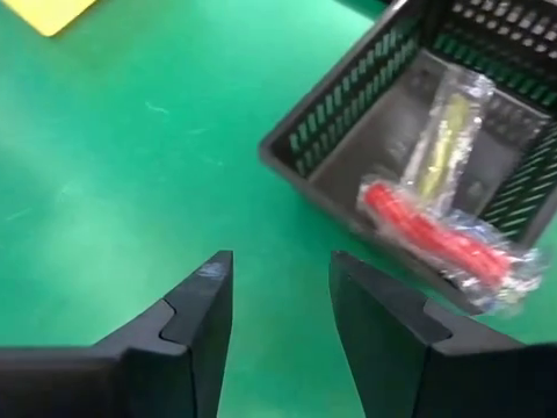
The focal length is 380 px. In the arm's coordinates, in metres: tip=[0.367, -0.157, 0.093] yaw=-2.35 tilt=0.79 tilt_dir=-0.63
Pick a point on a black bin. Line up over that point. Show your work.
Black bin: pixel (547, 50)
Spot straight below the gripper: (303, 316)
Gap right in the picture ≈ 0.134 m
Gap up in the picture ≈ 0.126 m
Picture right, in the arm's axes = (cos(yaw), sin(yaw)) = (cos(-2.35), sin(-2.35)) = (-0.703, -0.711)
Picture up, in the arm's axes = (-sin(yaw), cos(yaw)) = (0.711, -0.703)
Move = gap right · picture right + gap up · picture up = 0.134 · (-0.703, -0.711) + 0.126 · (0.711, -0.703) = (-0.005, -0.184) m
New position = tip + move = (0.367, -0.157) + (-0.005, -0.184) = (0.362, -0.341) m
Distance to move = √((-0.005)² + (-0.184)²) = 0.184 m
Lined up before the move (within 0.02 m)? 0.184 ≥ 0.02, so no
